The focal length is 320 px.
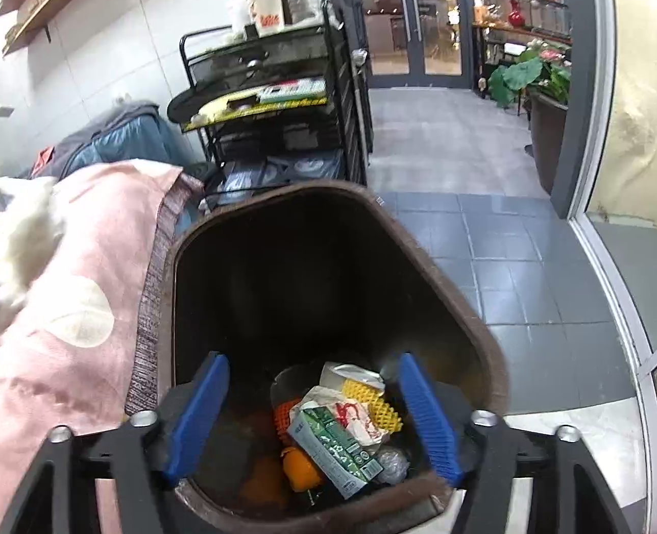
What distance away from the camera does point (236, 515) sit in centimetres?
11.7

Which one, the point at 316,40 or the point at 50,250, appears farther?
the point at 316,40

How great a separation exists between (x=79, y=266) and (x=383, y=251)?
0.925ft

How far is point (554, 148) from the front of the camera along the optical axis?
1293 mm

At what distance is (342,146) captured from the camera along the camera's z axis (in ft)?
2.33

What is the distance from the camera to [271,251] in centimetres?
35.8

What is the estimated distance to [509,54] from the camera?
235.0 cm

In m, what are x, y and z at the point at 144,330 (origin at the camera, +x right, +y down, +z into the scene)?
(-0.164, 0.055, 0.243)

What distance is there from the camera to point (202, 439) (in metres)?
0.08

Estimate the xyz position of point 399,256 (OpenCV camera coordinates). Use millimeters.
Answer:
(59, -9, 259)

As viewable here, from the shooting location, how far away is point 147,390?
0.20 meters

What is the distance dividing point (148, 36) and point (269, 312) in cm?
132.4

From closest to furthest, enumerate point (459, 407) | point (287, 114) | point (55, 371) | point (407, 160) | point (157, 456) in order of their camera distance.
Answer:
point (157, 456) < point (459, 407) < point (55, 371) < point (287, 114) < point (407, 160)

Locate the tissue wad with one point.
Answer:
(16, 249)

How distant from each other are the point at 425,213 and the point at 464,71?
10.601 ft

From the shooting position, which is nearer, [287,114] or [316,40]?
[316,40]

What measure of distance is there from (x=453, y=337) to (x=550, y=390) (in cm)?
79.8

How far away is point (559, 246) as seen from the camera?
1.07 metres
